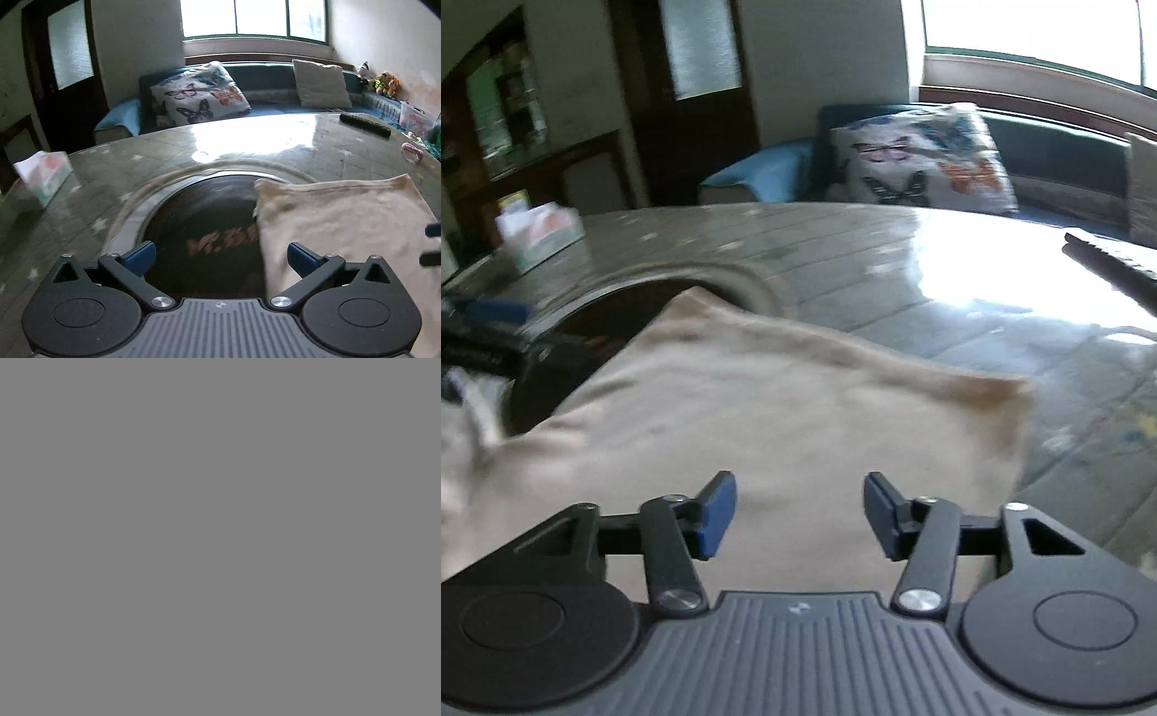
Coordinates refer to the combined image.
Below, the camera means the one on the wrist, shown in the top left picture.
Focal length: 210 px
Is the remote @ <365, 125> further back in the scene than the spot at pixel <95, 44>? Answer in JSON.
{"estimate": false}

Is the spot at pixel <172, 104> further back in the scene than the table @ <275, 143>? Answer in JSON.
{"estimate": true}

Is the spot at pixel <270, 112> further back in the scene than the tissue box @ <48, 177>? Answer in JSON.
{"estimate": true}

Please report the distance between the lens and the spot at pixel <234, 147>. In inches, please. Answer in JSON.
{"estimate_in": 14.3}

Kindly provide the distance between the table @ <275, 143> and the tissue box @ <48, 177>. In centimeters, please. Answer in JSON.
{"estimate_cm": 43.5}

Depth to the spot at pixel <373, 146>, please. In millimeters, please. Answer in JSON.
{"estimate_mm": 363}

